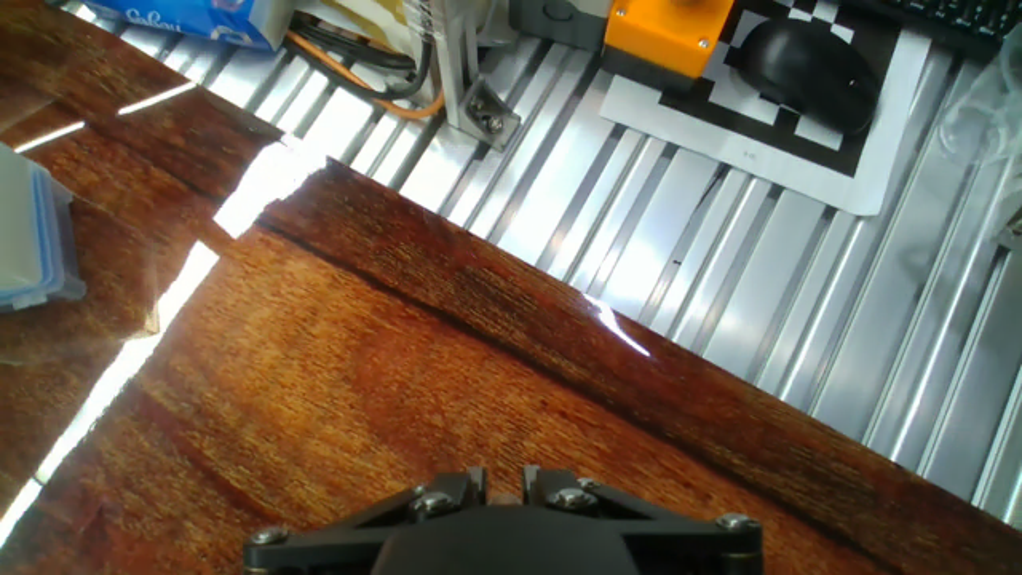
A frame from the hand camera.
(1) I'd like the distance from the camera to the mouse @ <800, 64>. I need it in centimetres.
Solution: 50.6 cm
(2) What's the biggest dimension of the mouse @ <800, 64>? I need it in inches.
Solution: 4.0 in
